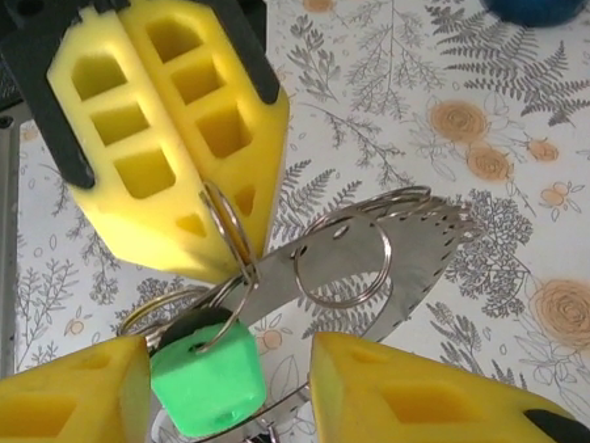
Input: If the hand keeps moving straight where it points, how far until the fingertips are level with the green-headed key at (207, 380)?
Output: 0.6 cm or so.
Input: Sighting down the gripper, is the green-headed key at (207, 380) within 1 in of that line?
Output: Yes.
